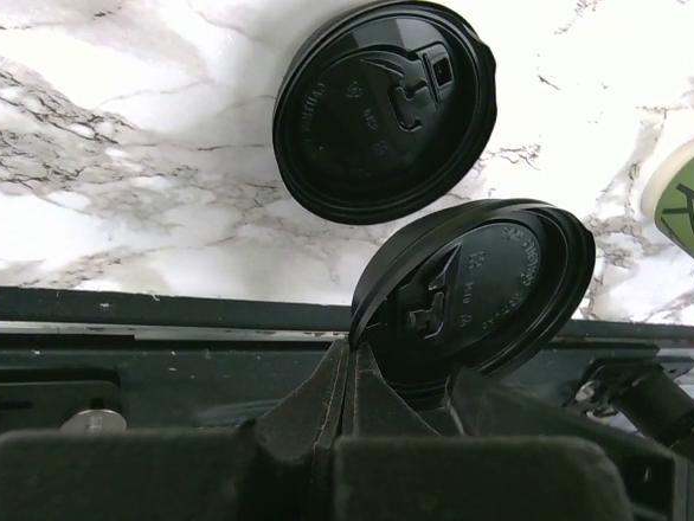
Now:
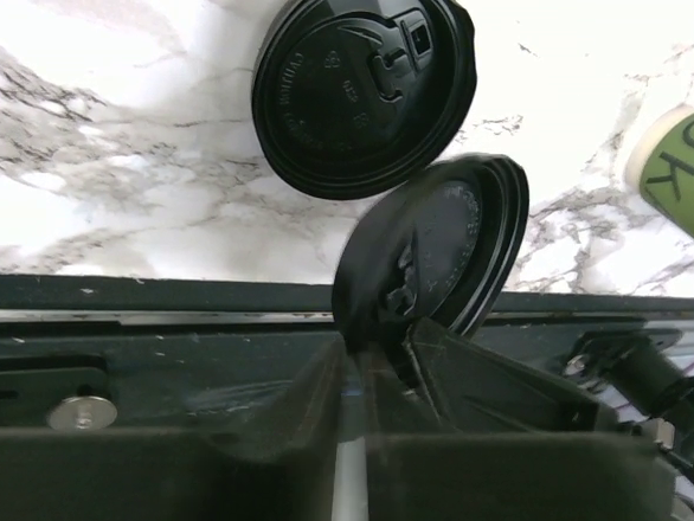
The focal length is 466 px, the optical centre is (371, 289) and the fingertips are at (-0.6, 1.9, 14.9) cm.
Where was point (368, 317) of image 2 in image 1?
[385, 335]
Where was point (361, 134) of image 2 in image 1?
[380, 161]
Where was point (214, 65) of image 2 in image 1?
[239, 92]
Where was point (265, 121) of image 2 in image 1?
[286, 146]
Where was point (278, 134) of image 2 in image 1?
[298, 159]
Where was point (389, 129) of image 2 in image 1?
[407, 157]
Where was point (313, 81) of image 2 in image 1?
[334, 109]
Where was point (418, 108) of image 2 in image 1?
[437, 137]
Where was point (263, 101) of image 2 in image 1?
[284, 127]
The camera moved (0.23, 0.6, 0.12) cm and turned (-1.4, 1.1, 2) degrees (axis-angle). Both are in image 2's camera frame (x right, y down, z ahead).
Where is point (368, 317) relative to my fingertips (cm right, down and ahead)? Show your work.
In image 1: (385, 335)
Lens distortion: small
Without the rotation = (385, 335) rotated by (1.4, -1.1, -2) degrees = (377, 323)
Shift in x = 377 - 368 = 9 px, too small to triangulate
Estimated depth ≈ 15.4 cm
Right of the camera = (x - centre x) × depth / focal length = (368 - 371) × 15.4 / 466 = -0.1 cm
Down from the camera = (y - centre y) × depth / focal length = (317 - 289) × 15.4 / 466 = 0.9 cm
Offset = (right, down, depth) - fingertips = (-0.1, 0.9, 15.4) - (-0.6, 1.9, 14.9) = (0.5, -1.0, 0.5) cm
Is that point where the fingertips would close? maybe
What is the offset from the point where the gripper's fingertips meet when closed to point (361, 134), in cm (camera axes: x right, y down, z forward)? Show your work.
In image 1: (380, 161)
Lens distortion: small
Without the rotation = (380, 161) rotated by (1.4, -1.1, -2) degrees = (366, 149)
Shift in y = 149 - 134 = 15 px
Pixels from centre = 149 - 289 = -140 px
Depth = (focal length × move down - pixels from centre × move ahead) / shift = (466 × 0.6 - (-140) × 0.12) / 15 = (279.6 - (-16.8)) / 15 = 296.4 / 15 = 19.8 cm
Right of the camera = (x - centre x) × depth / focal length = (361 - 371) × 19.8 / 466 = -0.4 cm
Down from the camera = (y - centre y) × depth / focal length = (134 - 289) × 19.8 / 466 = -6.6 cm
Offset = (right, down, depth) - fingertips = (-0.4, -6.6, 19.8) - (-0.6, 1.9, 14.9) = (0.2, -8.5, 4.9) cm
Is that point where the fingertips would close? no
